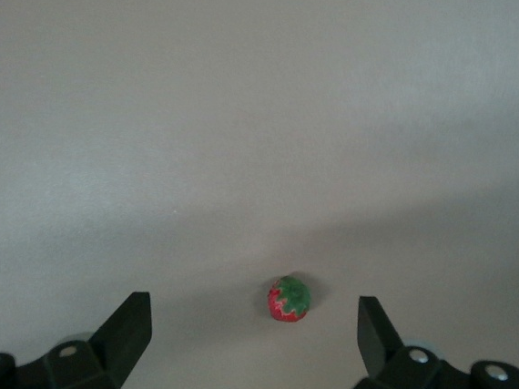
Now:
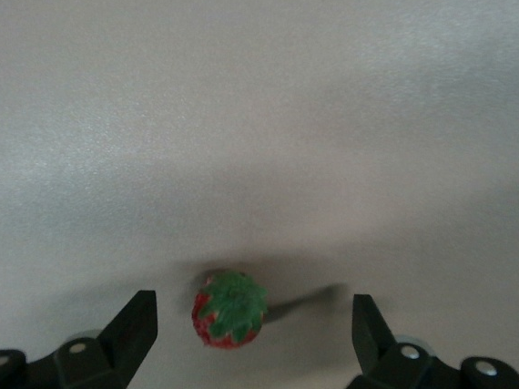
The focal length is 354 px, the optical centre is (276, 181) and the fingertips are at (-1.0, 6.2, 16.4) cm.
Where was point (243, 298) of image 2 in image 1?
[299, 291]
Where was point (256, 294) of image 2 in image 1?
[306, 290]
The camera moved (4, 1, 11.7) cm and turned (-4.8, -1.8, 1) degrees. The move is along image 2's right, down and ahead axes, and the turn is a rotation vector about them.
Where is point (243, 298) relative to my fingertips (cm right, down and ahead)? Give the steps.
In image 1: (299, 291)
Lens distortion: small
With the camera's turn undone = (299, 291) rotated by (4.8, 1.8, -1) degrees = (311, 259)
Shift in x = 311 - 243 = 68 px
Pixels from centre = 311 - 276 = 35 px
Depth = (focal length · move right - pixels from centre · move ahead) / shift = (354 · 4 - 35 · 11.7) / 68 = (1416 - 409.5) / 68 = 1006.5 / 68 = 14.8 cm
Right of the camera = (x - centre x) · depth / focal length = (243 - 276) · 14.8 / 354 = -1.4 cm
Down from the camera = (y - centre y) · depth / focal length = (298 - 181) · 14.8 / 354 = 4.9 cm
From the fingertips = (right, down, depth) - fingertips = (-1.4, 4.9, 14.8) - (-1.0, 6.2, 16.4) = (-0.4, -1.3, -1.6) cm
Is that point where the fingertips would close? maybe
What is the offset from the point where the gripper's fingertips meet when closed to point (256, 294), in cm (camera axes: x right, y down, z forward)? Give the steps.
In image 1: (306, 290)
Lens distortion: small
With the camera's turn undone = (306, 290) rotated by (4.8, 1.8, -1) degrees = (318, 258)
Shift in x = 318 - 256 = 62 px
Pixels from centre = 318 - 276 = 42 px
Depth = (focal length · move right - pixels from centre · move ahead) / shift = (354 · 4 - 42 · 11.7) / 62 = (1416 - 491.4) / 62 = 924.6 / 62 = 14.9 cm
Right of the camera = (x - centre x) · depth / focal length = (256 - 276) · 14.9 / 354 = -0.8 cm
Down from the camera = (y - centre y) · depth / focal length = (294 - 181) · 14.9 / 354 = 4.8 cm
From the fingertips = (right, down, depth) - fingertips = (-0.8, 4.8, 14.9) - (-1.0, 6.2, 16.4) = (0.2, -1.4, -1.5) cm
Is that point where the fingertips would close? maybe
